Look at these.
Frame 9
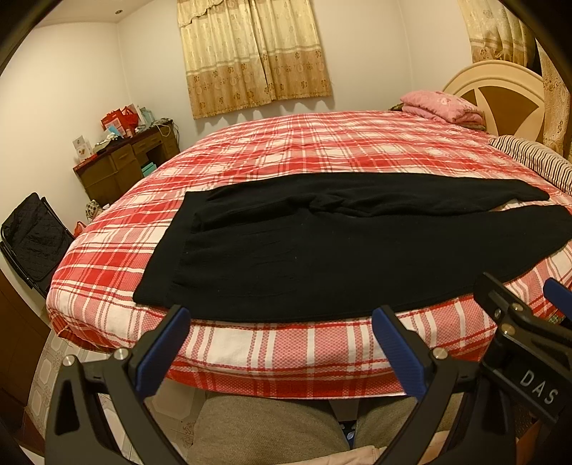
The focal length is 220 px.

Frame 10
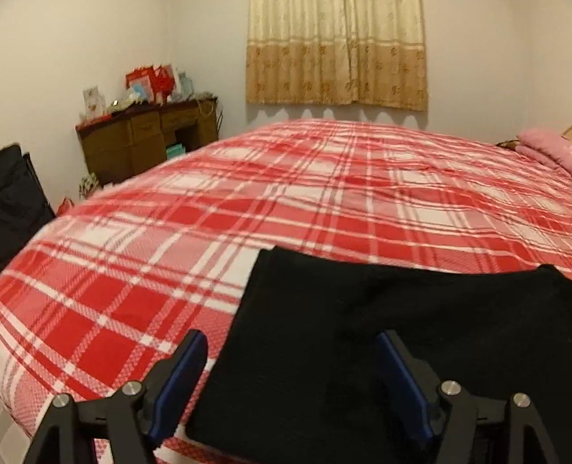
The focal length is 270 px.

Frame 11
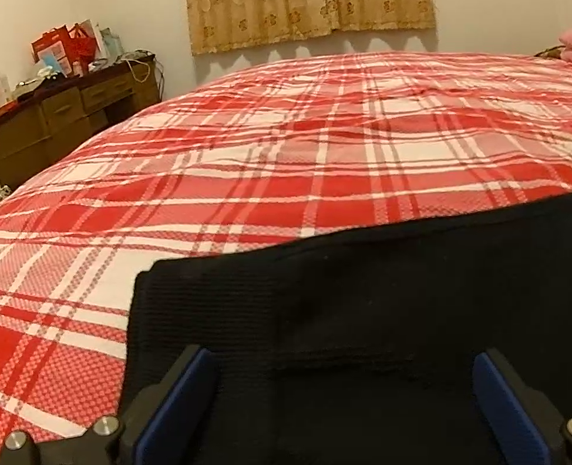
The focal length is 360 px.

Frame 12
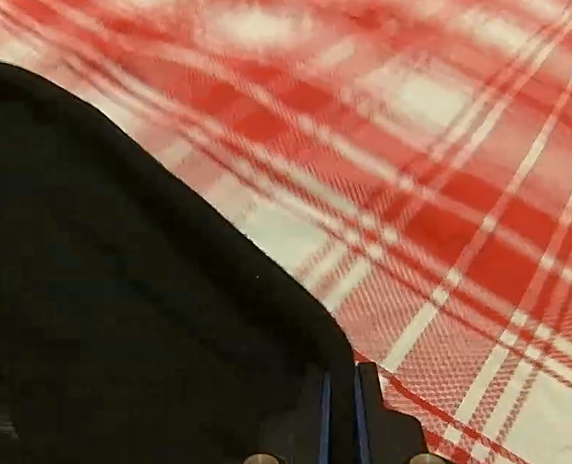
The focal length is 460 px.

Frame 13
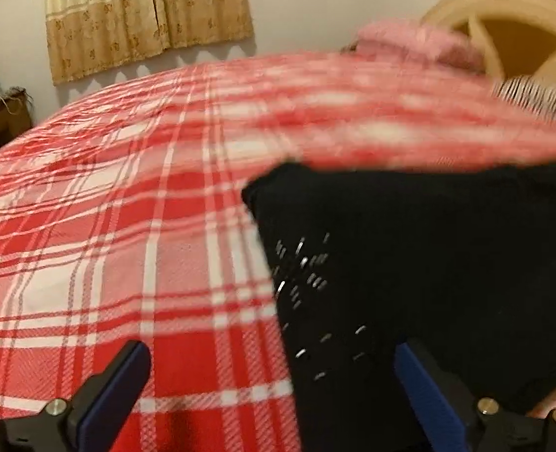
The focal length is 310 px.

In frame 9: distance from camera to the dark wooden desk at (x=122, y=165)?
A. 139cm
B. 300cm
A. 139cm

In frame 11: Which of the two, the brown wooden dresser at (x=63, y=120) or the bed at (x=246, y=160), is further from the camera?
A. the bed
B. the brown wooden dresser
B. the brown wooden dresser

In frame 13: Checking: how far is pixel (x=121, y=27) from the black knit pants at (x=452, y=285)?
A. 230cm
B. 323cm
A. 230cm

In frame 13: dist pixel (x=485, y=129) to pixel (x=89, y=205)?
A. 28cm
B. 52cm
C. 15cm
B. 52cm

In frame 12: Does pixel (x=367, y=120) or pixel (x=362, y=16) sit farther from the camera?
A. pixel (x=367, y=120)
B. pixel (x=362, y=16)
B. pixel (x=362, y=16)

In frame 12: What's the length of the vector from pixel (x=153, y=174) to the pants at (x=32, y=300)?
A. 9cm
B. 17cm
A. 9cm

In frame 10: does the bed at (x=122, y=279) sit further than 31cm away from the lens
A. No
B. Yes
A. No

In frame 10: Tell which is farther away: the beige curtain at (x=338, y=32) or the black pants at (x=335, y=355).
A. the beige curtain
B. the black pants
A. the beige curtain

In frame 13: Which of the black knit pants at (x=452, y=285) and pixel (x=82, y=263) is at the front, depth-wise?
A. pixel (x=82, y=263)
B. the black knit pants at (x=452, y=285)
B. the black knit pants at (x=452, y=285)

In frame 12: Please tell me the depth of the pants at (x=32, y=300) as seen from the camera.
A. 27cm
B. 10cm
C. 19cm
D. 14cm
C. 19cm

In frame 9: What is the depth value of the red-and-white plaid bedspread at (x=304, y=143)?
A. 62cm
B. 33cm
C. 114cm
A. 62cm

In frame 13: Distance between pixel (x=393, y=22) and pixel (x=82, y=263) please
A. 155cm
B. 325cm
A. 155cm

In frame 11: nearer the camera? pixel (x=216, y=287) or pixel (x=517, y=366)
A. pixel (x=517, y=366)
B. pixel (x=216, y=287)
A. pixel (x=517, y=366)

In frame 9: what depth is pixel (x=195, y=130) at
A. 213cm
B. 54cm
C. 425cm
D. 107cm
A. 213cm

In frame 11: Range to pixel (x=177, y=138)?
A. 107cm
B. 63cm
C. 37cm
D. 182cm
C. 37cm

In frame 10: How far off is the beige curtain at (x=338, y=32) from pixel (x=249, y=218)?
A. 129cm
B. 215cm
B. 215cm

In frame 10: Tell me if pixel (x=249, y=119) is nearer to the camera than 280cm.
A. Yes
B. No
A. Yes

